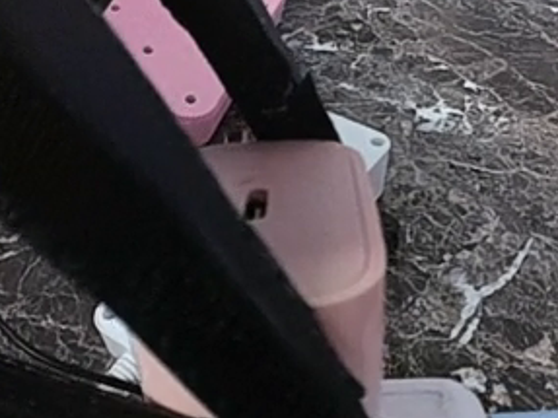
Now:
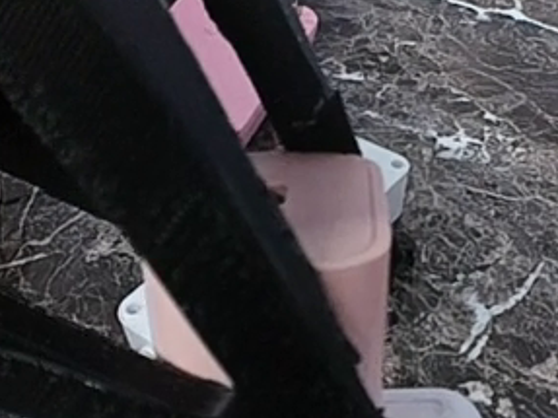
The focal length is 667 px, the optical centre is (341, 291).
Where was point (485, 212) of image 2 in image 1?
[469, 187]
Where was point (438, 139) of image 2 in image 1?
[417, 110]
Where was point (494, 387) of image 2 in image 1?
[487, 373]
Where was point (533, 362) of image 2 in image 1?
[526, 345]
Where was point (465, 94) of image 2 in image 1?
[443, 62]
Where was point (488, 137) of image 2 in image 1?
[470, 106]
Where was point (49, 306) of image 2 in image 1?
[22, 308]
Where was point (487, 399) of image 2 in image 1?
[480, 386]
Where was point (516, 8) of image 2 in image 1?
out of view
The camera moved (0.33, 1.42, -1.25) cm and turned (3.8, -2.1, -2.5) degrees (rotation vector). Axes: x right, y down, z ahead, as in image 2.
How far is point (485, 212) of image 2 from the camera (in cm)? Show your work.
In image 1: (469, 187)
Lens distortion: small
Corrected for the turn = (469, 187) rotated by (-3.8, 2.1, 2.5) degrees = (497, 237)
Parallax in y = 237 - 212 = 25 px
Pixels from centre = 237 - 291 = -54 px
Depth = (focal length * move down - pixels from centre * move ahead) / parallax = (667 * 1.42 - (-54) * (-1.25)) / 25 = (947.14 - 67.5) / 25 = 879.64 / 25 = 35.2 cm
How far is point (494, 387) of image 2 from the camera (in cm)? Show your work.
In image 1: (487, 373)
Lens distortion: small
Corrected for the turn = (487, 373) rotated by (-3.8, 2.1, 2.5) degrees = (510, 426)
Parallax in y = 426 - 387 = 39 px
Pixels from centre = 426 - 291 = 135 px
Depth = (focal length * move down - pixels from centre * move ahead) / parallax = (667 * 1.42 - 135 * (-1.25)) / 39 = (947.14 - (-168.75)) / 39 = 1115.89 / 39 = 28.6 cm
